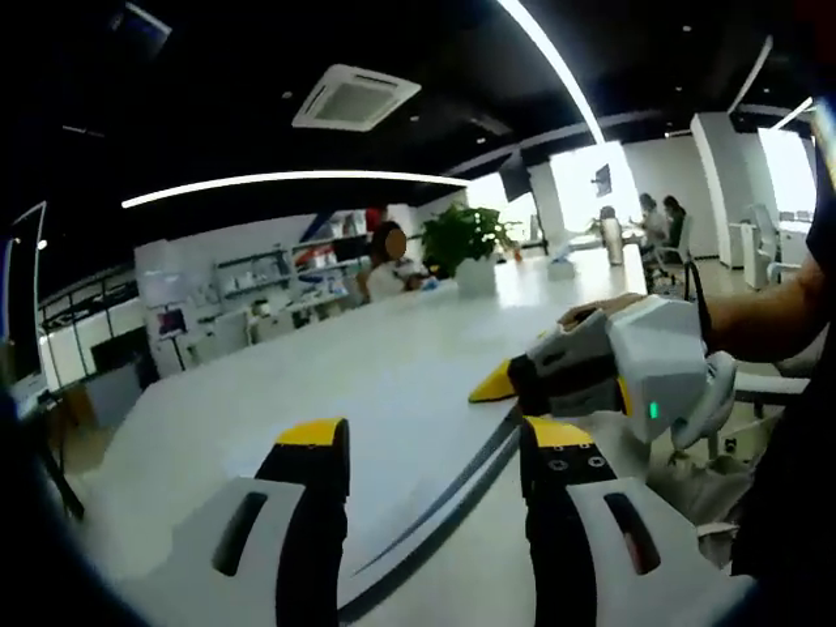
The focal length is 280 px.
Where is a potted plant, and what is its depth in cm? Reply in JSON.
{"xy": [460, 241], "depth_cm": 87.8}
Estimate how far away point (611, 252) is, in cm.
85.7
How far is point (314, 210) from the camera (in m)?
5.199
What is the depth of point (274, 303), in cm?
399.2
